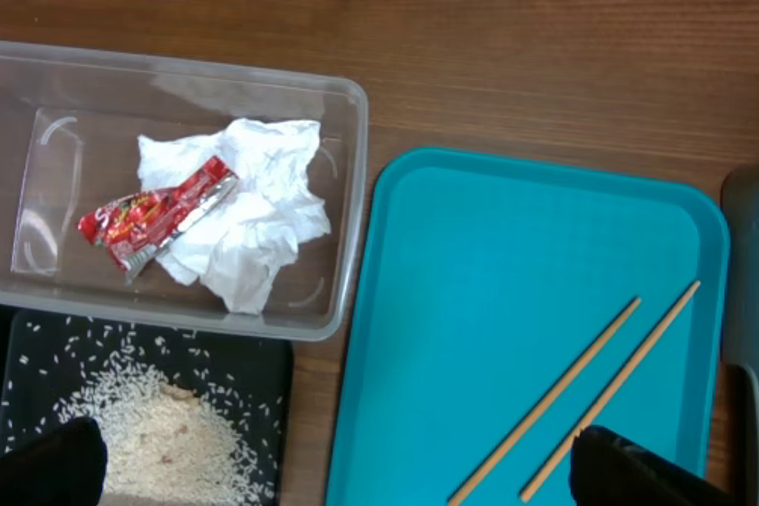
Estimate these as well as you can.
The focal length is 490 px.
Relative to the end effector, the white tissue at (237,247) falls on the left.
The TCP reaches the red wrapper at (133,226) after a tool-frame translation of 172 mm to the left, 72 mm down and 309 mm forward.
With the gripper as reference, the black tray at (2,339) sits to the left.
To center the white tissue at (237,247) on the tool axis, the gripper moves 87 mm to the left and 90 mm down.
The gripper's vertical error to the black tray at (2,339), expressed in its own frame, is 168 mm down.
